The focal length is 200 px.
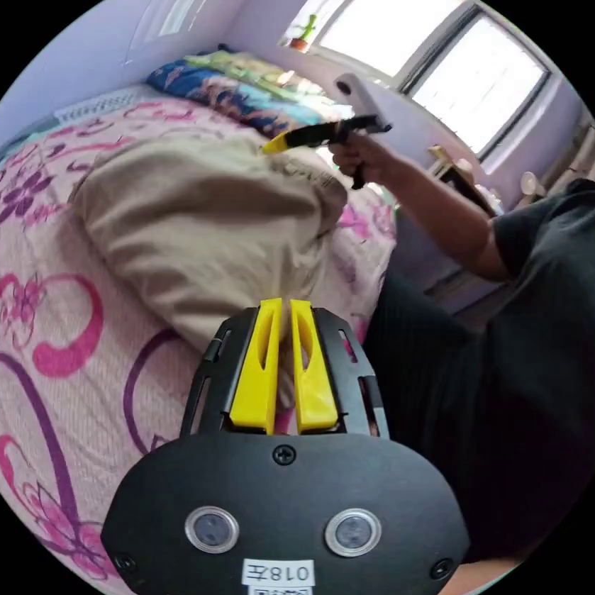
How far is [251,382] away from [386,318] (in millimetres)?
378

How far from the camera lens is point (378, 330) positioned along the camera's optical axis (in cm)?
39.2

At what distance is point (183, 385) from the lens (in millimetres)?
136

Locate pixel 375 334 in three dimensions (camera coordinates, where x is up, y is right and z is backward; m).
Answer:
(-0.076, 0.163, -0.394)

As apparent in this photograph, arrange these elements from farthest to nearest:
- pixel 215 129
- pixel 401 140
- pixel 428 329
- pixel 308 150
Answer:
pixel 401 140 > pixel 308 150 > pixel 215 129 > pixel 428 329

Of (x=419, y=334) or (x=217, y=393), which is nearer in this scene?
(x=217, y=393)

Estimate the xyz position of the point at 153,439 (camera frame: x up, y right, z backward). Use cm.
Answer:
(-11.0, -11.1, -10.5)

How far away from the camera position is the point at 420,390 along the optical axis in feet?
0.878

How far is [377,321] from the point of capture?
40.1 centimetres

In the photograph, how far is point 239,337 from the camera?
9.2cm

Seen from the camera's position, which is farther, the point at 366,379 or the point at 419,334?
the point at 419,334

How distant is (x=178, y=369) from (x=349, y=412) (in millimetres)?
141

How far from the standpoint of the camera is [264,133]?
55.2 cm

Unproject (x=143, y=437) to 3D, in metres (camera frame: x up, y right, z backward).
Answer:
(-0.108, -0.119, -0.102)

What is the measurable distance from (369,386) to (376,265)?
1.262 ft

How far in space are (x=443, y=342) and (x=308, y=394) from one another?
33.9 centimetres

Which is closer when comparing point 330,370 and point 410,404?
point 330,370

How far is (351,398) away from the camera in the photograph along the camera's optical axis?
0.067m

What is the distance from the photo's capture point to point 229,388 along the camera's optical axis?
2.71 inches

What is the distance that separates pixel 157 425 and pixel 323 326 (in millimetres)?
148

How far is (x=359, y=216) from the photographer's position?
476mm

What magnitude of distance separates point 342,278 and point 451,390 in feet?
0.810

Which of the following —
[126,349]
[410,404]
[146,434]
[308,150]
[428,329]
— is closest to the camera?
[146,434]
